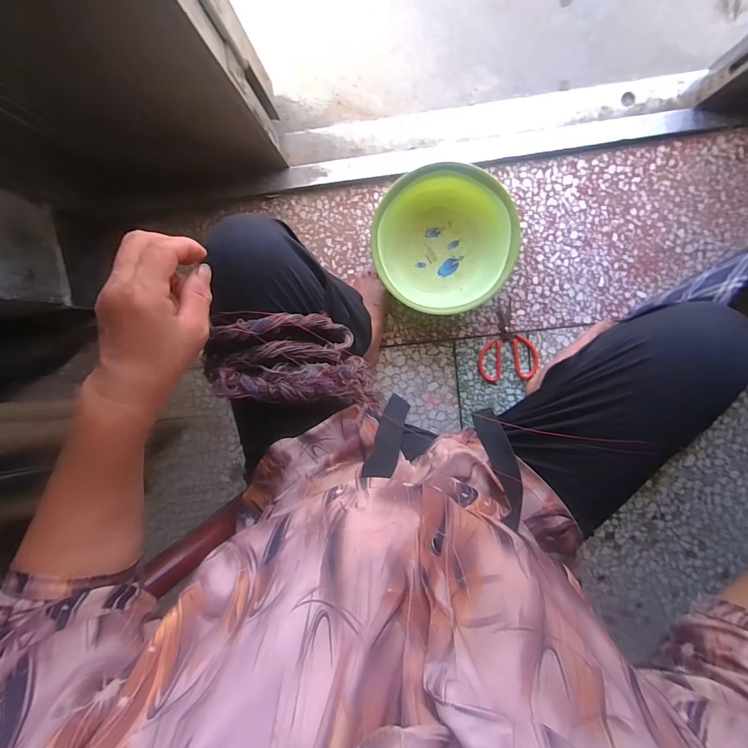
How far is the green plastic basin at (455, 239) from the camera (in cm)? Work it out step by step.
Edge pixels: (445, 162), (445, 315)
Physical size across the view ≈ 29.7 cm
Apparent size = 315 − 162 = 153 px
Focal length ≈ 370 px
Distance = focal length × physical size ÷ apparent size = 370 × 29.7 ÷ 153 = 71.8 cm
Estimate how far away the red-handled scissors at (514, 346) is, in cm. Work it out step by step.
Edge pixels: (498, 305), (498, 382)
Physical size across the view ≈ 16.3 cm
Apparent size = 382 − 305 = 77 px
Distance = focal length × physical size ÷ apparent size = 370 × 16.3 ÷ 77 = 78.3 cm
